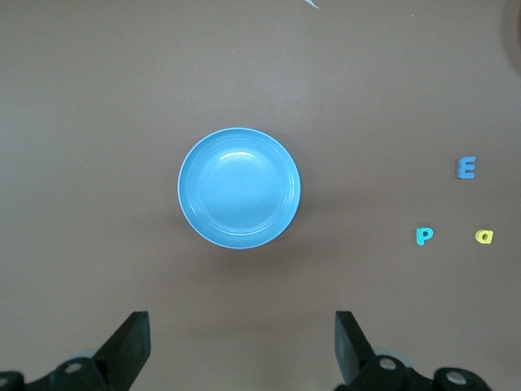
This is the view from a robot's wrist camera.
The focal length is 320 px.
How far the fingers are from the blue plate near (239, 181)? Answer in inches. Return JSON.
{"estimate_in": 14.6}
